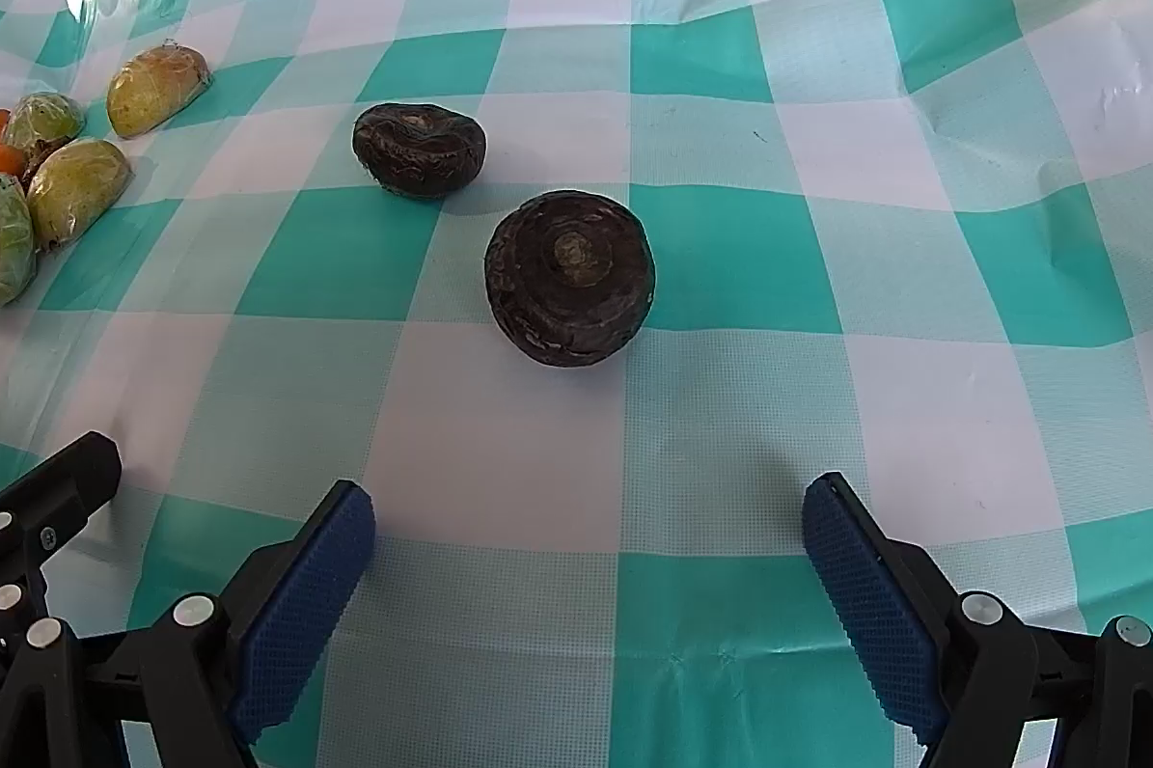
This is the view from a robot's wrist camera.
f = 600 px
Q1. Before the grasp: does the dark round fruit at (566, 263) fit within a 6 cm grip aperture? Write 1 for yes and 0 for no.
A1. 1

Q2. Measure the straight-line distance from the teal-and-white checked cloth at (969, 116) to the dark round fruit at (566, 263).
A2. approx. 16.8 cm

Q3. Range to the dark round fruit at (566, 263)?
A3. approx. 13.1 cm

Q4. Is the teal-and-white checked cloth or the yellow-green fruit at (153, 85) the nearer one?
A4. the teal-and-white checked cloth

